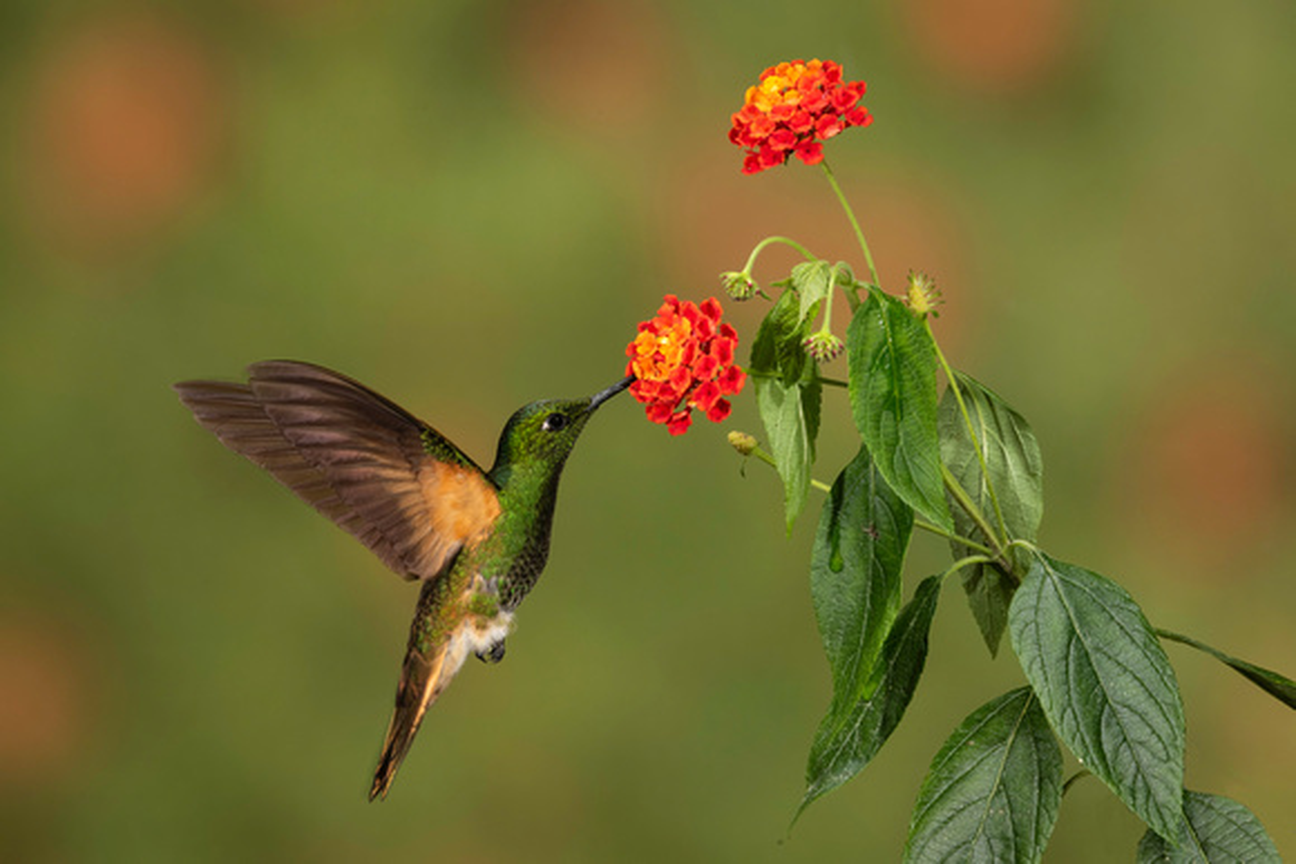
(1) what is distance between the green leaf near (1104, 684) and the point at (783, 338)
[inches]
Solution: roughly 4.1 inches
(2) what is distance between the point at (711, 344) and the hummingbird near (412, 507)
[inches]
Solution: roughly 3.6 inches
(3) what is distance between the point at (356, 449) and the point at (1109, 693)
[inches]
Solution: roughly 7.0 inches
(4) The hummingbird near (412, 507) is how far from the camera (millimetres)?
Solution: roughly 514 millimetres
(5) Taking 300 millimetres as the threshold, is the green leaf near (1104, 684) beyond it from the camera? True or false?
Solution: true
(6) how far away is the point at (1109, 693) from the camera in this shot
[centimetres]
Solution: roughly 47.4 centimetres
